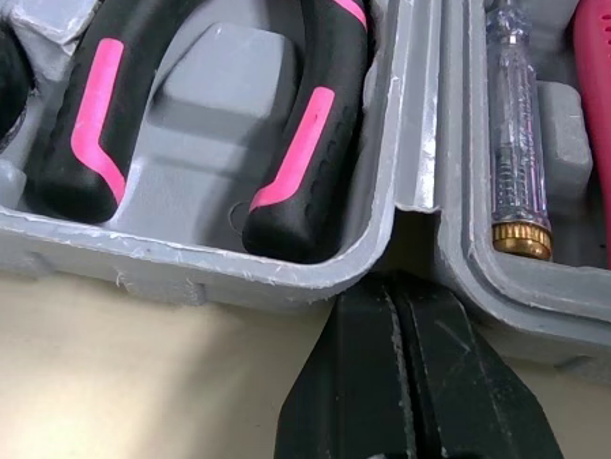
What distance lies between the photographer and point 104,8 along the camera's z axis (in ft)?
0.315

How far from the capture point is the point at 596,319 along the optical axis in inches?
2.97

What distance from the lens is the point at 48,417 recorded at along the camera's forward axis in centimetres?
9.2

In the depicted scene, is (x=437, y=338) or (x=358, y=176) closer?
(x=437, y=338)

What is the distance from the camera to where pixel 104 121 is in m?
0.088

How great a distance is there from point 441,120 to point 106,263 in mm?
57

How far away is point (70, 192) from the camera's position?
0.282ft

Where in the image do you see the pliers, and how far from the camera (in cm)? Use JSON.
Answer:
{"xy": [325, 76], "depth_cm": 9.5}

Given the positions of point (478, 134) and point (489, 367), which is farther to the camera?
point (478, 134)

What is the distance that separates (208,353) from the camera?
0.098 m

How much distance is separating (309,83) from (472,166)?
0.109 ft

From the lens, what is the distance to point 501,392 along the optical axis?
0.060 meters

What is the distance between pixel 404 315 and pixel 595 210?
2.45 inches

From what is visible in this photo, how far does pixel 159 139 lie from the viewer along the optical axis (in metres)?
0.103

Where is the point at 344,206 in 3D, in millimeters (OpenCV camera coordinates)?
(7, -4, 90)

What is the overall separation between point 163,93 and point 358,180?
41 millimetres

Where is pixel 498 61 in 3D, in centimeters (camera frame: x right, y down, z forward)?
(4.0, -3.4, 10.7)
